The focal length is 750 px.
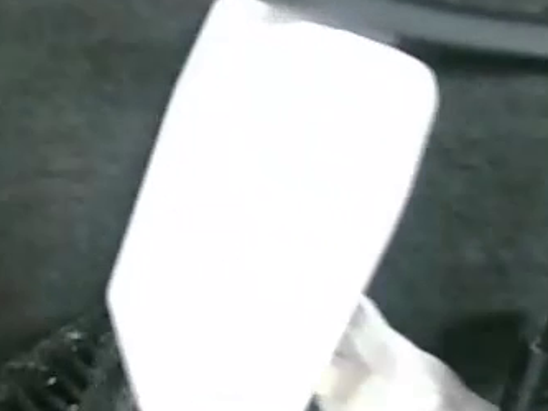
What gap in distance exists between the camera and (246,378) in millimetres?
109

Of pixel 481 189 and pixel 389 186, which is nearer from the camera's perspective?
pixel 389 186

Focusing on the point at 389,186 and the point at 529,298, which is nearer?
the point at 389,186

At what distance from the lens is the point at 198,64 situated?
102 millimetres

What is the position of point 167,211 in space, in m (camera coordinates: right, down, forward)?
(-0.014, 0.001, 0.098)

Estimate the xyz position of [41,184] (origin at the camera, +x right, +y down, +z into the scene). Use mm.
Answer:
(-35, -3, 109)

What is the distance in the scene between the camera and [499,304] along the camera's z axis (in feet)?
0.433

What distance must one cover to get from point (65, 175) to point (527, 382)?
0.238ft

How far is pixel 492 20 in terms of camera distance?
4.24 inches

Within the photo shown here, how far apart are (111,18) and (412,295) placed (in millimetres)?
67

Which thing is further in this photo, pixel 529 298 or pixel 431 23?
pixel 529 298

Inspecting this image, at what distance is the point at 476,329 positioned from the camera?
0.438ft

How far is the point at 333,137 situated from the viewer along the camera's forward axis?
9.8 centimetres

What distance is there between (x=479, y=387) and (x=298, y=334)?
0.157 ft

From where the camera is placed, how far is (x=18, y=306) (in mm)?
117

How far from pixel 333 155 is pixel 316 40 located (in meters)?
0.015

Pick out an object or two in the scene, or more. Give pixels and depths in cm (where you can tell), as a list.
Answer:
- black cable (499, 36)
- white socket block (269, 219): 9.9 cm

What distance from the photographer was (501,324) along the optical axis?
0.134m
